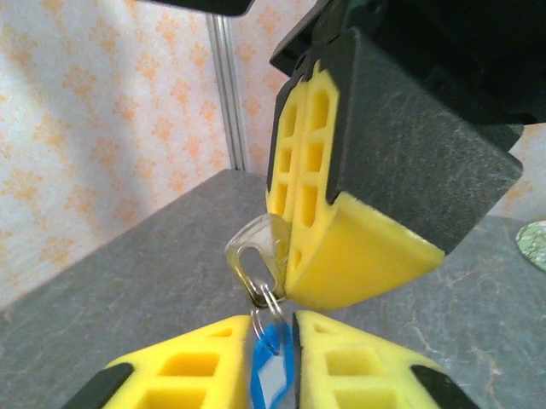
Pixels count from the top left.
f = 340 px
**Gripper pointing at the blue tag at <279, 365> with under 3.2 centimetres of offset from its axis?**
Yep.

